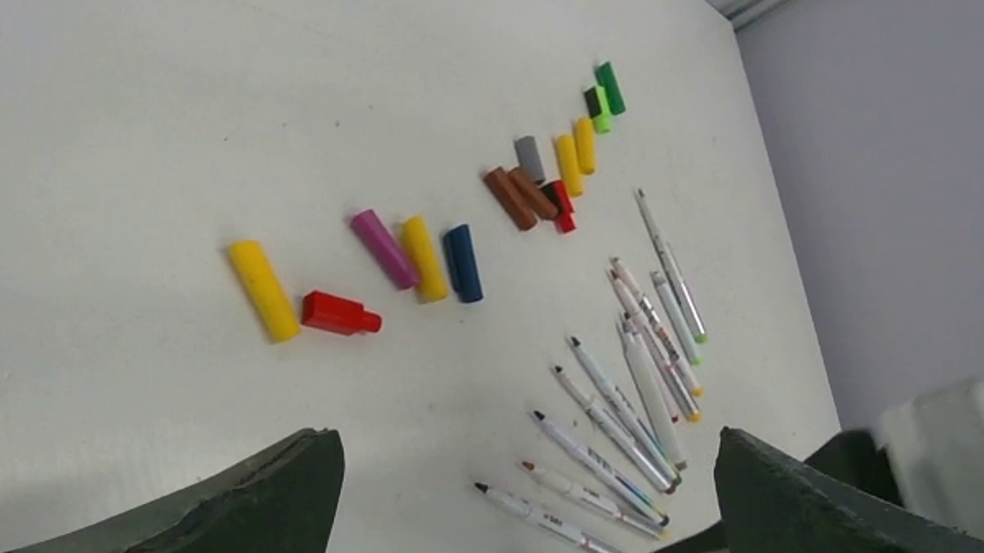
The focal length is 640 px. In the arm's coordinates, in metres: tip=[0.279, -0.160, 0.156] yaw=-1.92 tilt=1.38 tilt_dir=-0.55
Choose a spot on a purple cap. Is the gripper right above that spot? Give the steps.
Purple cap: pixel (390, 256)
Going straight down, the gripper lands at: (255, 515)
Error right in the picture ≈ 0.037 m
Error up in the picture ≈ 0.126 m
Picture right, in the arm's axes = (cos(yaw), sin(yaw)) = (cos(-1.92), sin(-1.92)) = (-0.342, -0.940)
Picture up, in the arm's axes = (-sin(yaw), cos(yaw)) = (0.940, -0.342)
Move = error right × picture right + error up × picture up = 0.037 × (-0.342, -0.940) + 0.126 × (0.940, -0.342) = (0.106, -0.078) m
Goal = tip + move = (0.279, -0.160) + (0.106, -0.078) = (0.385, -0.238) m
Length of the move = √(0.106² + (-0.078)²) = 0.132 m
Lined up (within 0.02 m)? 0.132 ≥ 0.02, so no
